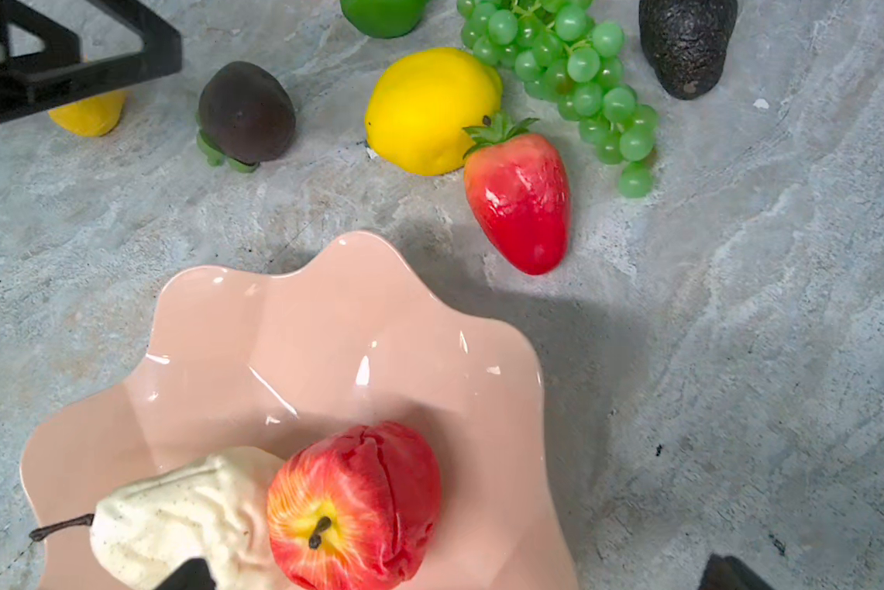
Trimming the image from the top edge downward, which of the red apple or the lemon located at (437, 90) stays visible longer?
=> The red apple
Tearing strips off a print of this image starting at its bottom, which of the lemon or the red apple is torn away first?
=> The red apple
